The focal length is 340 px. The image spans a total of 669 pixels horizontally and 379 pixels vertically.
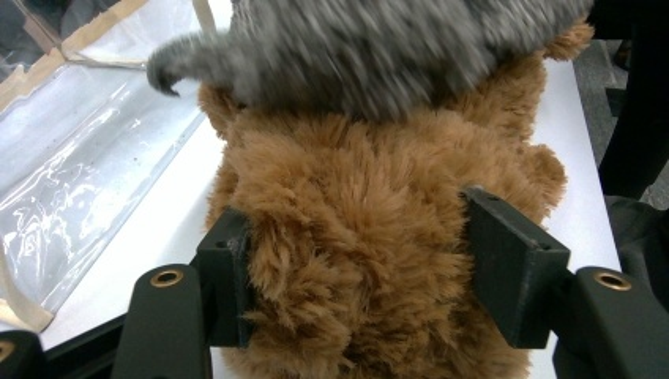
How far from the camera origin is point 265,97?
0.097 meters

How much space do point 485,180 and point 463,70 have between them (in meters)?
0.043

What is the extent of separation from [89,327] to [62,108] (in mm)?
229

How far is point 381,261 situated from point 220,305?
0.037m

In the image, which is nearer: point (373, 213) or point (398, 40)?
point (373, 213)

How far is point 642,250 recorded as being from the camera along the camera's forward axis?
0.287 meters

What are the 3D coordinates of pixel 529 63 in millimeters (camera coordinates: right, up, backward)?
(66, 43, -116)

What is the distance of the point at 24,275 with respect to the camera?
213mm

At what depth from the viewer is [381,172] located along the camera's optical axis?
8.7 cm

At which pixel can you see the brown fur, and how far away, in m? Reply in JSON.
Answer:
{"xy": [355, 229], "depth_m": 0.080}

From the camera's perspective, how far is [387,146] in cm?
9.2

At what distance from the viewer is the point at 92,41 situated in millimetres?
365

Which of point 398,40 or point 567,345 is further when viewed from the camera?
point 398,40

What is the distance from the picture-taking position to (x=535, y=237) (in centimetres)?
7.1

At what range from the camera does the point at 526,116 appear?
0.121m

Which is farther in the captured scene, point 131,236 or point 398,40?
point 131,236

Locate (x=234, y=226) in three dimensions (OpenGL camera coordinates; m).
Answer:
(-0.023, -0.008, -0.078)

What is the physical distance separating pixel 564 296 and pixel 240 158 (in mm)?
80
